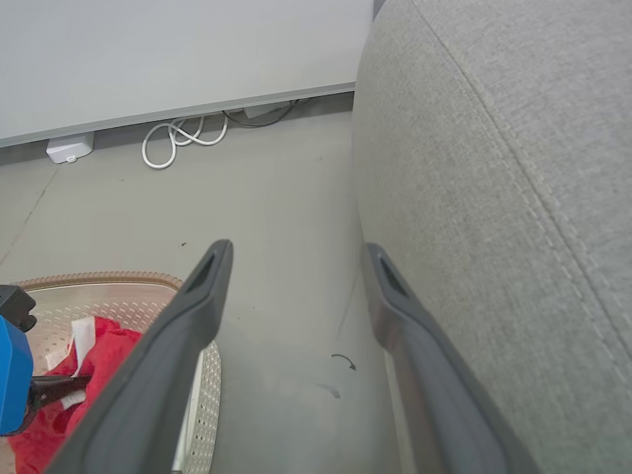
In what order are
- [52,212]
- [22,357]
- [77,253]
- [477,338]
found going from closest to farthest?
[477,338]
[22,357]
[77,253]
[52,212]

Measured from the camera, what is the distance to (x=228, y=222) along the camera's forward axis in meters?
0.560

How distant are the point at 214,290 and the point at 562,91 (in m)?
0.169

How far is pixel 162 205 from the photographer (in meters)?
0.599

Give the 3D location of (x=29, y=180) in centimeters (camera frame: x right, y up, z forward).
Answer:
(-64.6, 12.9, 67.3)

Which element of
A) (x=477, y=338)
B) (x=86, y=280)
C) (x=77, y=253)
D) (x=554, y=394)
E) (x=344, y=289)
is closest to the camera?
(x=554, y=394)

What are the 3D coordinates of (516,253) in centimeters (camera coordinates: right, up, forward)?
(7.8, -0.6, 12.8)

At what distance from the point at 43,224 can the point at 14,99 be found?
0.844ft

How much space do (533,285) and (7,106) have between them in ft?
2.923

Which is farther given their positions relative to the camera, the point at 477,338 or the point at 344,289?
the point at 344,289

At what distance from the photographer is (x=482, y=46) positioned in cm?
18.4

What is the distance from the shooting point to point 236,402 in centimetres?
39.1

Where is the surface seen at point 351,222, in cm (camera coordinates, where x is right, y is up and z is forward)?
(5.8, 2.4, 54.1)

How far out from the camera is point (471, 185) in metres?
0.154

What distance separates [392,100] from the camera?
0.789 feet

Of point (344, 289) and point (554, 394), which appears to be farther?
point (344, 289)

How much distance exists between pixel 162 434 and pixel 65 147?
0.860m

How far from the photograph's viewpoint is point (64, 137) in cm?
68.9

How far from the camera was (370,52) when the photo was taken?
12.25 inches

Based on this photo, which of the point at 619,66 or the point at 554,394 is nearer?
the point at 554,394

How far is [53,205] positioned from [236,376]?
0.543 m

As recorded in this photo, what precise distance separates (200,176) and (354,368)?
0.465 meters

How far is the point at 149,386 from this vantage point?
0.060 metres
